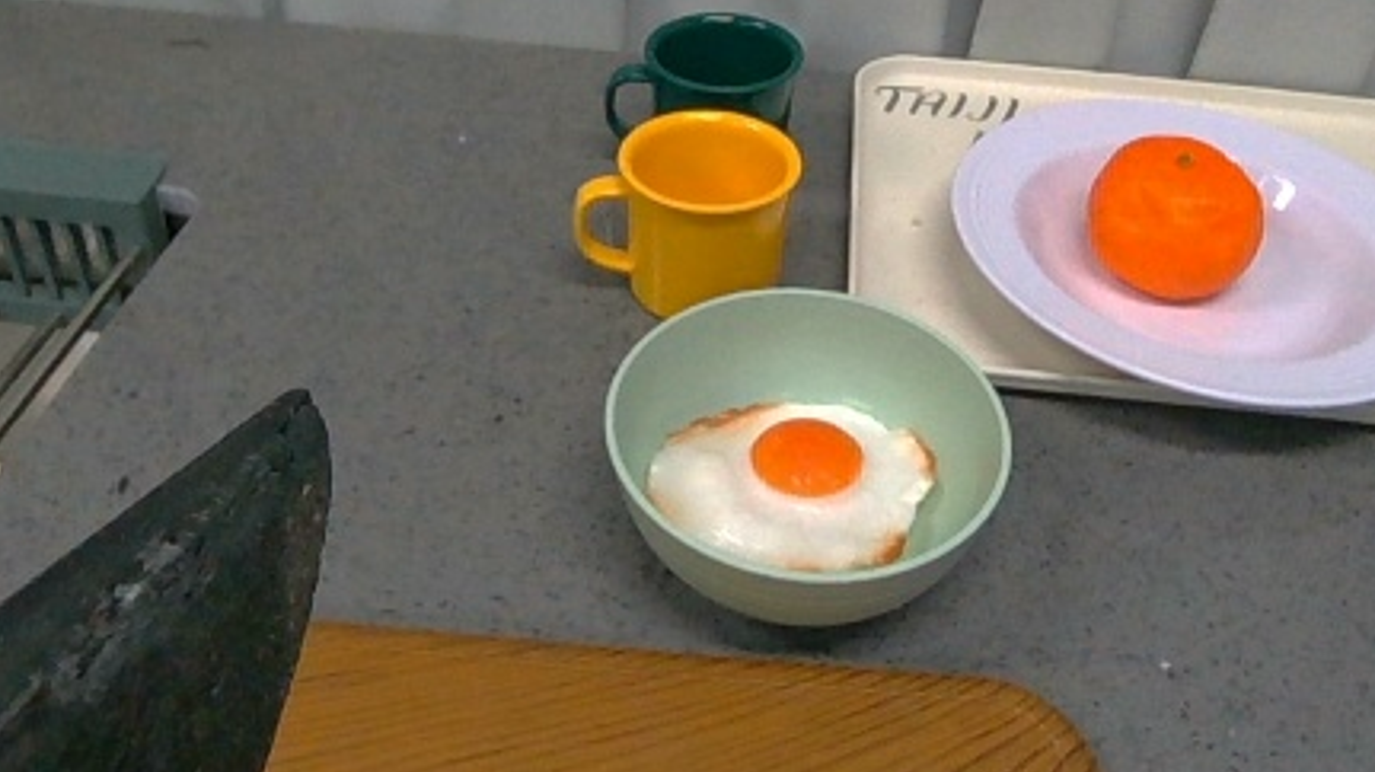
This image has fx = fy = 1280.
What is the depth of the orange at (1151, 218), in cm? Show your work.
Actual size ≈ 7.2 cm
Edges: (1089, 218), (1261, 218)
Size in pixels = 1261 - 1089 = 172 px
Distance from the camera = focal length * actual size / size in pixels = 1280 * 7.2 / 172 = 53.6 cm
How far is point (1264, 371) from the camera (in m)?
0.52
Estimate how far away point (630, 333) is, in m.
0.54
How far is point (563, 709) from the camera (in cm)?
37.7
